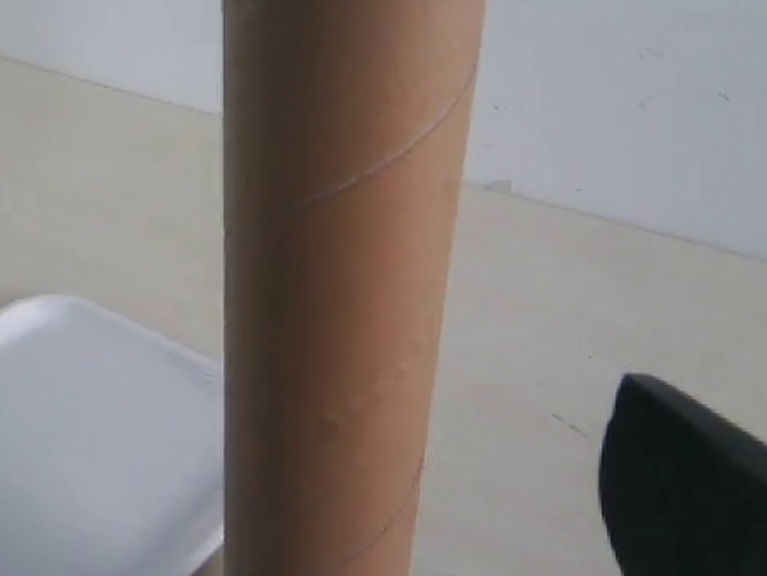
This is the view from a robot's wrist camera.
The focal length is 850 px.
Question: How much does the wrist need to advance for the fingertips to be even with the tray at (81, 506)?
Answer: 19.6 centimetres

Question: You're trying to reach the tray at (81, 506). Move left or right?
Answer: left

